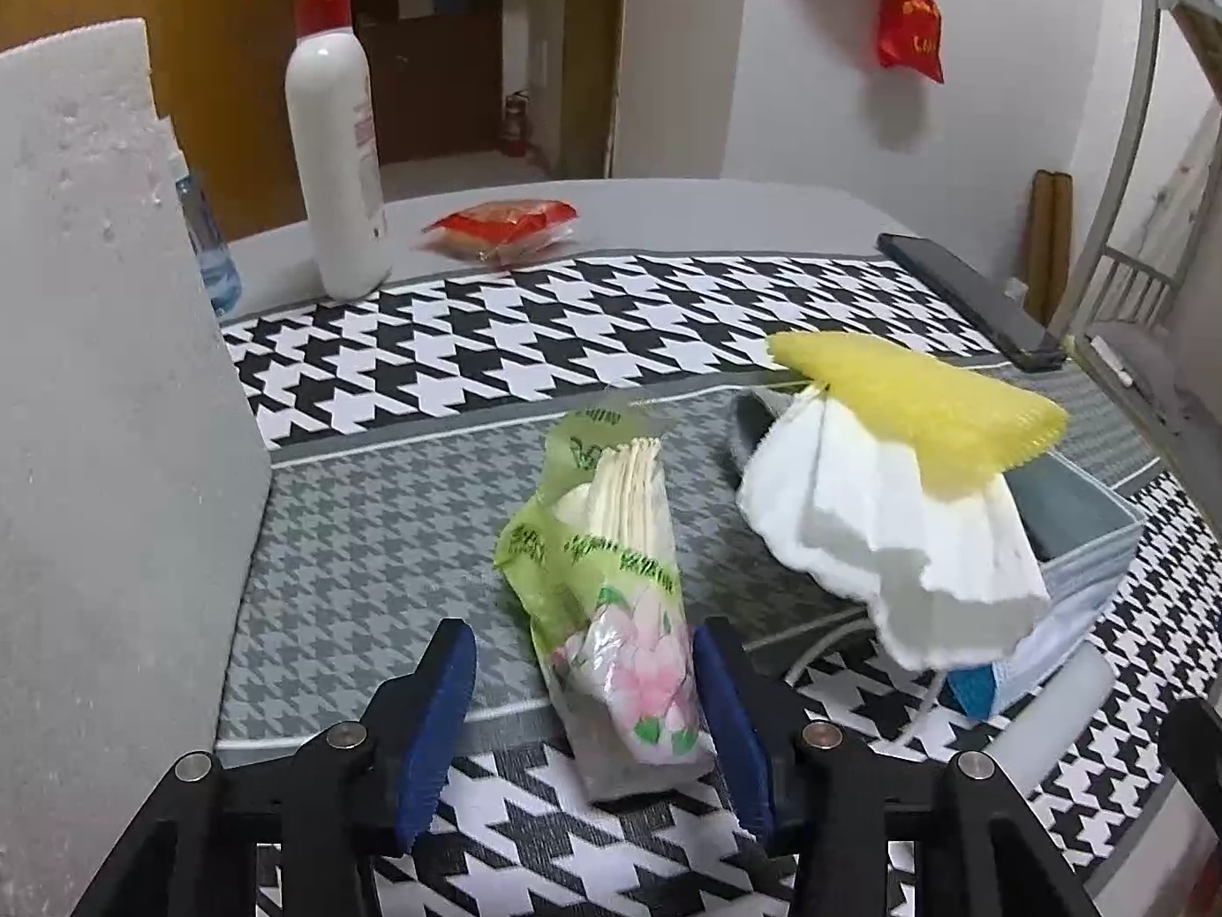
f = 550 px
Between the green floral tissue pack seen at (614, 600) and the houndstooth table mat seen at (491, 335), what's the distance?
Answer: 6.6 inches
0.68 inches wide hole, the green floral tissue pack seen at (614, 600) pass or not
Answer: no
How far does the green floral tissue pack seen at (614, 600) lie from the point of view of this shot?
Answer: 4.0 inches
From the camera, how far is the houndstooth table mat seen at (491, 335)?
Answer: 9.3 inches
